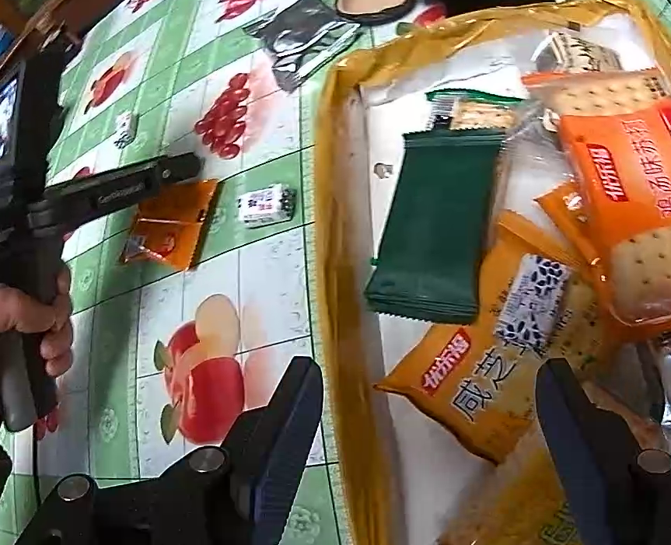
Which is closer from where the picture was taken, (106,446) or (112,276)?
(106,446)

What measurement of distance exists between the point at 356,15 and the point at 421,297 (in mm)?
232

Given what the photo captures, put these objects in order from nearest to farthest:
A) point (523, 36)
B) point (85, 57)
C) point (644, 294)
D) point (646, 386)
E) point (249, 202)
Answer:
point (644, 294) → point (646, 386) → point (523, 36) → point (249, 202) → point (85, 57)

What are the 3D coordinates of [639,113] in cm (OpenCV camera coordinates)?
(12.2, -6.5, 15.8)

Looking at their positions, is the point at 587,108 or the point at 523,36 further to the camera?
the point at 523,36

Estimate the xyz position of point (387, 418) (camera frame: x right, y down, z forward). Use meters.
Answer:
(0.022, 0.067, 0.210)

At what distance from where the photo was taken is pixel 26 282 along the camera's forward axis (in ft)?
0.781

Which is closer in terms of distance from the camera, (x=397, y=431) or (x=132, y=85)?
(x=397, y=431)

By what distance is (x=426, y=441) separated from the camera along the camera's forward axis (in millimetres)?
202

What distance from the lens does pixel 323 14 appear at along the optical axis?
1.065 feet

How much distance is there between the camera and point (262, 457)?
0.276 ft

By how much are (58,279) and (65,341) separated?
39 mm

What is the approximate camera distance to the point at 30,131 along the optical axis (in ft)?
0.707

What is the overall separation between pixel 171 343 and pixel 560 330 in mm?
236

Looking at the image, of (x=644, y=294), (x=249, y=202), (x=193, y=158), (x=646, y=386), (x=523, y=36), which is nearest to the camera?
(x=644, y=294)

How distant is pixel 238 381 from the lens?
26.5cm

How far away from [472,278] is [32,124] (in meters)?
0.241

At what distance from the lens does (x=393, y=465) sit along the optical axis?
201mm

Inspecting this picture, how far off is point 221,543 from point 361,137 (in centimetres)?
23.9

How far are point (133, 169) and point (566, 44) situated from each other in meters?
0.247

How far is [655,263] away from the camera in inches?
5.38

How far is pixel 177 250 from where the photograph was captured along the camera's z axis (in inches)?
12.39

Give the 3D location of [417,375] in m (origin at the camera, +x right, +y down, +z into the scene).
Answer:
(0.032, 0.042, 0.189)
